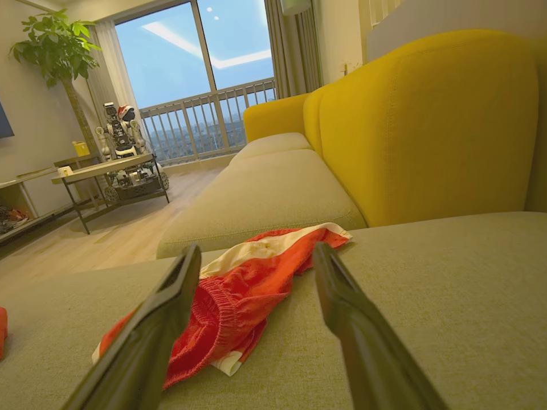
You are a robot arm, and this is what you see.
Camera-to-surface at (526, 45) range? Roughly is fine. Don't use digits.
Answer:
forty-six centimetres
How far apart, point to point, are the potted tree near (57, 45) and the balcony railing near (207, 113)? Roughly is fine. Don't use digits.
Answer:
one hundred fifty-three centimetres
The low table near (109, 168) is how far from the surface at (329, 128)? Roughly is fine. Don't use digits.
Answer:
one hundred fifty-two centimetres
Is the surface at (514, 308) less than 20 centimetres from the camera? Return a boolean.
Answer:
false
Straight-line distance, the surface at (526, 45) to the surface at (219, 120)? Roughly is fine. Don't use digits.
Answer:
three hundred nine centimetres
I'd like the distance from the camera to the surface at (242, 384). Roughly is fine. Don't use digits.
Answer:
twenty-four centimetres
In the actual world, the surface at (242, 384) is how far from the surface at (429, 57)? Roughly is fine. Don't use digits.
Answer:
fifty-five centimetres
